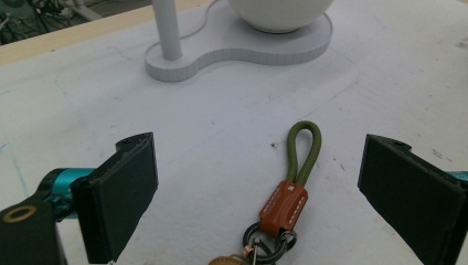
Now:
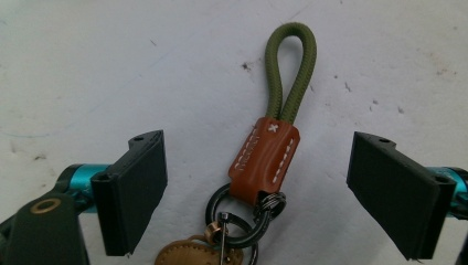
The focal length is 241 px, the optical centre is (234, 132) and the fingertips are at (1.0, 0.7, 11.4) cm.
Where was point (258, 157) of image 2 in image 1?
[280, 206]
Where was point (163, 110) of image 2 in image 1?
[216, 168]
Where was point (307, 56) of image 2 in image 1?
[315, 142]
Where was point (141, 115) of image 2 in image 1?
[201, 169]
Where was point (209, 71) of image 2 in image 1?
[248, 145]
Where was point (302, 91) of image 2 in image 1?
[311, 166]
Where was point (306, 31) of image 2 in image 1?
[315, 127]
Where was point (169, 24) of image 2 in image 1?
[224, 111]
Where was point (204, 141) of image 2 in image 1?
[243, 192]
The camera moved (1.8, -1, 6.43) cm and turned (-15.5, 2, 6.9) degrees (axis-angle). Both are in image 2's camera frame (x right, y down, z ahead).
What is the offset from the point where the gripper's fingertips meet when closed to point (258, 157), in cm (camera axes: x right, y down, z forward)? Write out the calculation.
Same point in image 1: (280, 206)
Lens distortion: small
Without the rotation = (280, 206) rotated by (15.5, -2, -6.9) degrees = (274, 133)
Parallax in y = 133 − 157 = -24 px
Pixels from centre = 133 − 132 = 1 px
Depth = (focal length × move down − pixels from centre × move ahead) ÷ parallax = (241 × (-1) − 1 × 6.43) ÷ (-24) = (-241 − 6.43) ÷ (-24) = -247.43 ÷ (-24) = 10.3 cm
Right of the camera = (x − centre x) × depth ÷ focal length = (258 − 234) × 10.3 ÷ 241 = 1.0 cm
Down from the camera = (y − centre y) × depth ÷ focal length = (157 − 132) × 10.3 ÷ 241 = 1.1 cm
From the fingertips = (right, down, depth) − fingertips = (1.0, 1.1, 10.3) − (1.0, 0.7, 11.4) = (0.0, 0.4, -1.1) cm
If I closed now, would that point be between the fingertips? yes
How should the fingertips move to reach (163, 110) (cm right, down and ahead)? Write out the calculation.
Same point in image 1: (216, 168)
Lens distortion: small
Without the rotation = (216, 168) rotated by (15.5, -2, -6.9) degrees = (208, 105)
Parallax in x = 208 − 163 = 45 px
Pixels from centre = 208 − 234 = -26 px
Depth = (focal length × move right − pixels from centre × move ahead) ÷ parallax = (241 × 1.8 − (-26) × 6.43) ÷ 45 = (433.8 − (-167.18)) ÷ 45 = 600.98 ÷ 45 = 13.4 cm
Right of the camera = (x − centre x) × depth ÷ focal length = (163 − 234) × 13.4 ÷ 241 = -3.9 cm
Down from the camera = (y − centre y) × depth ÷ focal length = (110 − 132) × 13.4 ÷ 241 = -1.2 cm
From the fingertips = (right, down, depth) − fingertips = (-3.9, -1.2, 13.4) − (1.0, 0.7, 11.4) = (-4.9, -1.9, 2.0) cm
If I closed now, would that point be between the fingertips? no
